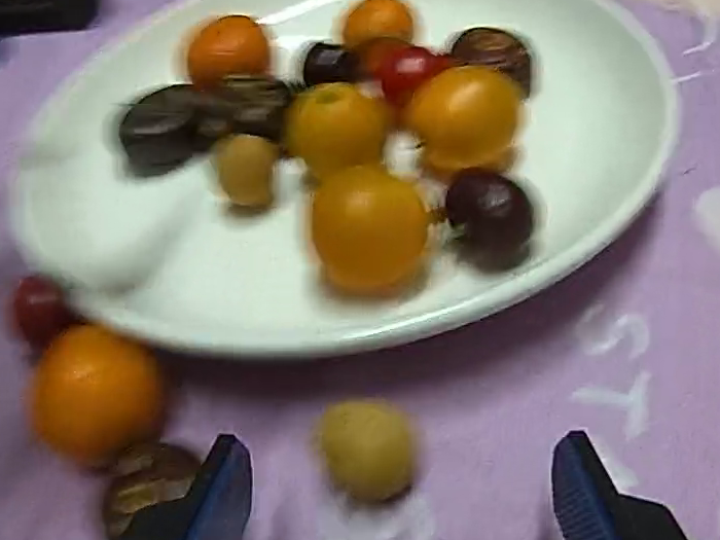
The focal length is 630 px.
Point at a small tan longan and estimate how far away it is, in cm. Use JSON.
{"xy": [247, 167], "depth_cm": 20.7}
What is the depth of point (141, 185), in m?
0.239
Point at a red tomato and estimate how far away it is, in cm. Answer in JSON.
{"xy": [35, 307], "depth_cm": 18.0}
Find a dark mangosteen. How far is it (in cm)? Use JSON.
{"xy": [147, 484], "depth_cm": 13.9}
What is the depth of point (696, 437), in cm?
15.4
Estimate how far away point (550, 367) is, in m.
0.176
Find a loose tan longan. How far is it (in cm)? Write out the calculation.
Location: (364, 448)
Opposite edges: (318, 457), (419, 449)
Apparent size = √((419 - 318)² + (457 - 449)²) = 101 px
Real size ≈ 2.4 cm
Depth = focal length × real size / apparent size = 630 × 2.4 / 101 = 15.0 cm
